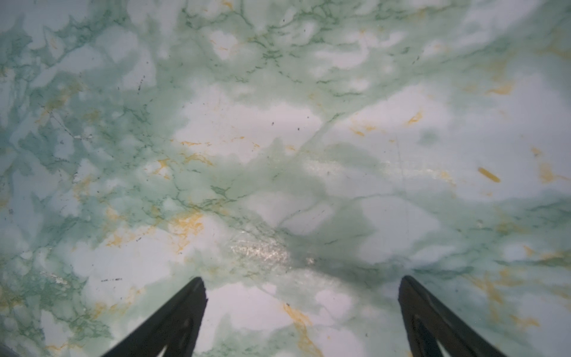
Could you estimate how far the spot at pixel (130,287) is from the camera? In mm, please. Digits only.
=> 174
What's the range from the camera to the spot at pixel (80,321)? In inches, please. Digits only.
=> 7.6
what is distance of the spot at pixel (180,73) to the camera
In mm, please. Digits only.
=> 149
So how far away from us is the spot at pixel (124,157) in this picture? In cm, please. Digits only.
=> 16.8
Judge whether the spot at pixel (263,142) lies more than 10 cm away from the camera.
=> Yep.
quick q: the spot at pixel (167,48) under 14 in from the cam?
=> Yep.
